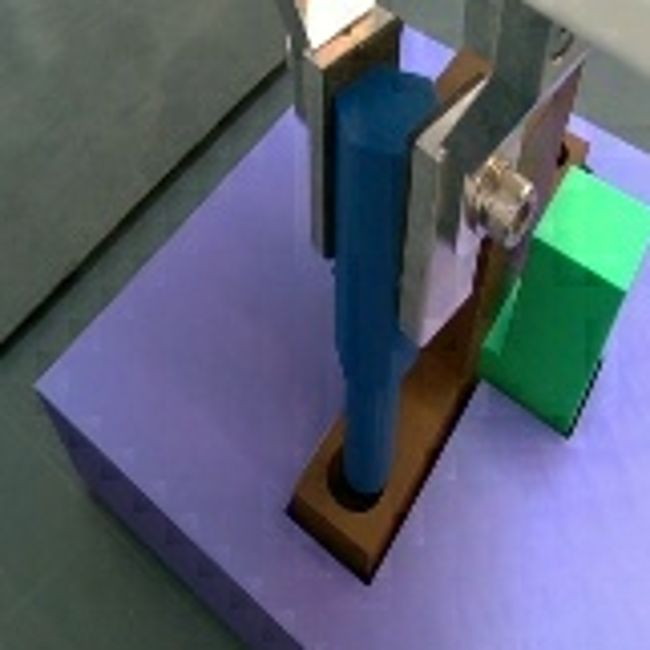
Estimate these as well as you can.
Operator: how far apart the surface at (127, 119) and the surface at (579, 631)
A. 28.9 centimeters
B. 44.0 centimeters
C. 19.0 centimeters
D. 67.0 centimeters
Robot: A. 28.9 centimeters
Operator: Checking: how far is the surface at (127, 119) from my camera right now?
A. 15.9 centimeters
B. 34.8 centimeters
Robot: B. 34.8 centimeters
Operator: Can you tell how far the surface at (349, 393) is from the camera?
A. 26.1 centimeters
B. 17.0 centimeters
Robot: B. 17.0 centimeters
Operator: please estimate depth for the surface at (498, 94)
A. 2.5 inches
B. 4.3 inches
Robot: B. 4.3 inches
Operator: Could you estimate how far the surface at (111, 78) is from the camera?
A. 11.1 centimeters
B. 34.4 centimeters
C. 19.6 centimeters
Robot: B. 34.4 centimeters
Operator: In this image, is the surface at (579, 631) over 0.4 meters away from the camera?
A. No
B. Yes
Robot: A. No
